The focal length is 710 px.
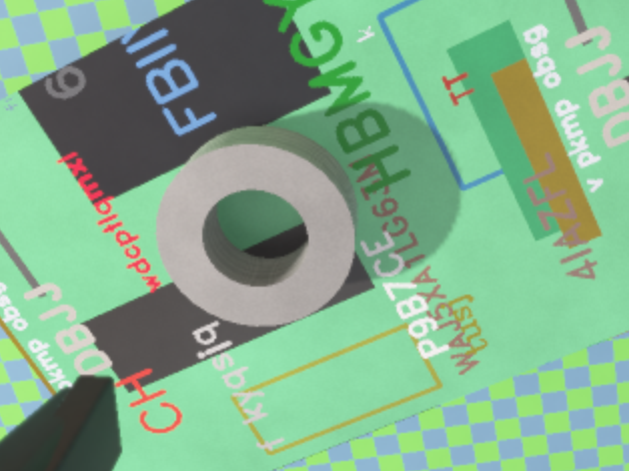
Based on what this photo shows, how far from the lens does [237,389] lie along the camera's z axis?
26.5cm

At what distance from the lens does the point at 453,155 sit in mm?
219

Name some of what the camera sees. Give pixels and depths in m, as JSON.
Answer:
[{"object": "book", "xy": [441, 135], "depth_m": 0.217}]

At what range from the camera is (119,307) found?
0.255m

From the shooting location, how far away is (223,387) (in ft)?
0.870

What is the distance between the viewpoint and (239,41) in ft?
0.693

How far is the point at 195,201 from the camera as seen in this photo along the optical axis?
0.214 metres

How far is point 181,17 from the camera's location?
21.0 centimetres
